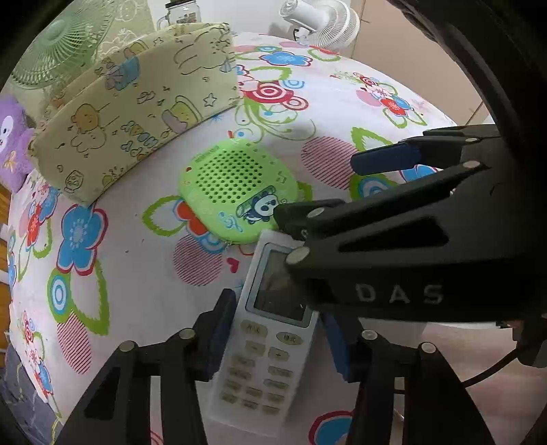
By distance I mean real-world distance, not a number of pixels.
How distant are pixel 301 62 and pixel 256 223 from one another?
293 mm

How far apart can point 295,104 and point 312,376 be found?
0.246 meters

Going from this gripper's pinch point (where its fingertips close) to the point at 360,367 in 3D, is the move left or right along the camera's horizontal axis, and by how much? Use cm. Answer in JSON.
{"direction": "right", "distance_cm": 3.1}

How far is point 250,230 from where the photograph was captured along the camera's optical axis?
133mm

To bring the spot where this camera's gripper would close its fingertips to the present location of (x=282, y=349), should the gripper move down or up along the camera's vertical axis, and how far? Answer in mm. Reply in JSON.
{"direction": "down", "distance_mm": 23}

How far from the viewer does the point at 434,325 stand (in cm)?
12.0

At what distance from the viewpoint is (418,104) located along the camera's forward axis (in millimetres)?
223

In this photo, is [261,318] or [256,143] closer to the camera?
[261,318]

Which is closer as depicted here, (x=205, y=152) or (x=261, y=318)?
(x=261, y=318)

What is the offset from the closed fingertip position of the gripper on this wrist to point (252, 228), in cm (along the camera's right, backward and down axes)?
(-1.5, -0.3, -4.1)

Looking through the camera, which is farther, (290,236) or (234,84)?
(234,84)

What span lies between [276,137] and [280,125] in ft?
0.062

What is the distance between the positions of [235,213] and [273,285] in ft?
0.187

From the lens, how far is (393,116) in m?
0.200

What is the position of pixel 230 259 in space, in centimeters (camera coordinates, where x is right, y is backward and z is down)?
(-3.0, -13.6, 1.3)

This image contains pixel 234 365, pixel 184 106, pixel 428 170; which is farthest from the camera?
pixel 428 170

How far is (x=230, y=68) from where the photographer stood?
14.2 cm

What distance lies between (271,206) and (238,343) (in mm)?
88

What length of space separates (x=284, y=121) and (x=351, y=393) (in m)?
0.234

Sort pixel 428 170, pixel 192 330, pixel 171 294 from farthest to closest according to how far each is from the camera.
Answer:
1. pixel 428 170
2. pixel 171 294
3. pixel 192 330

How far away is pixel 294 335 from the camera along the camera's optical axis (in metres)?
0.101

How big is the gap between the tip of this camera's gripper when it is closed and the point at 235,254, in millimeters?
37

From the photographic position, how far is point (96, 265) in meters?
0.129

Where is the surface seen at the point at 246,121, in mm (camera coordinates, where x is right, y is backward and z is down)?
(-29, -181, -115)

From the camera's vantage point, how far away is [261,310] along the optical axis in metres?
0.105

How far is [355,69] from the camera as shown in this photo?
24.6 cm

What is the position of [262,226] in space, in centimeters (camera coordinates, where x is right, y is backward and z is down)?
(-0.9, -13.4, -0.8)
